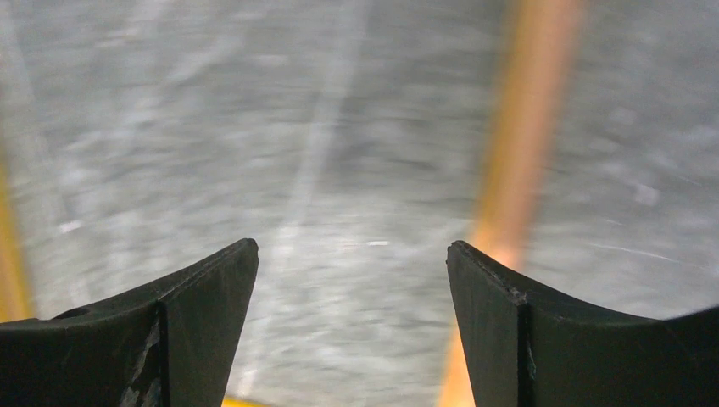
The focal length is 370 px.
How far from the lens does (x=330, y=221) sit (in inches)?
8.01

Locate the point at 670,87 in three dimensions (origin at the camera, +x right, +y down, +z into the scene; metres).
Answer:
(0.130, -0.049, 0.156)

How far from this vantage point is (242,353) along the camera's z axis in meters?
0.24

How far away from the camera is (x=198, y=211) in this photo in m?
0.22

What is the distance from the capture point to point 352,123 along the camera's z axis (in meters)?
0.19

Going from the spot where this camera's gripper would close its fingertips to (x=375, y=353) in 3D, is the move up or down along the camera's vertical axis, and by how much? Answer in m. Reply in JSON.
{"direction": "down", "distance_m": 0.073}

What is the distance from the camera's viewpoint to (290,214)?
20.7cm

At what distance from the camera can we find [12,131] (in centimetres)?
22.5

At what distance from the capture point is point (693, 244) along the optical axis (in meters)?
0.17

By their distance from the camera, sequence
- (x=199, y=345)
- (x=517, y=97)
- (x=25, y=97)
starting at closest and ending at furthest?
(x=199, y=345) < (x=517, y=97) < (x=25, y=97)

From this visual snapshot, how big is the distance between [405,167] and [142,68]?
15.3cm

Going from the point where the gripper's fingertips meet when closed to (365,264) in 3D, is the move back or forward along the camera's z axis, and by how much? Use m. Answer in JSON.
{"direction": "forward", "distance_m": 0.058}

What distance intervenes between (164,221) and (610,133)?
246mm

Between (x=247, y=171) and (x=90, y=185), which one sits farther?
(x=90, y=185)

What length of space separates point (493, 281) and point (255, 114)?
0.15 meters

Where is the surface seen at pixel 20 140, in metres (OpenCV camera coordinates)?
(-0.215, -0.038, 0.226)

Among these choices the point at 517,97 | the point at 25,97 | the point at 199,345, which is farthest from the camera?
the point at 25,97

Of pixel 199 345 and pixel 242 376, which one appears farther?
pixel 242 376

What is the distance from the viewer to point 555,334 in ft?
0.21

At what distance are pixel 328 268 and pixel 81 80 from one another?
17.7 cm

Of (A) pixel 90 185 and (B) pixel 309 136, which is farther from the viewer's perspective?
(A) pixel 90 185

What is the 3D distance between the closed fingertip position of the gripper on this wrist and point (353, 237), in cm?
5.4

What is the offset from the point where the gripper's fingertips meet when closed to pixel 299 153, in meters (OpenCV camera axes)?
(-0.030, -0.044, 0.046)

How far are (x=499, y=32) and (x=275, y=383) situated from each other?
0.802ft

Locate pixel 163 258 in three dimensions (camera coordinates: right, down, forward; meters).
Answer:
(-0.129, 0.036, 0.232)

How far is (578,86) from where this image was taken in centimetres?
16.2

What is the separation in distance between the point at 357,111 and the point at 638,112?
0.13 meters
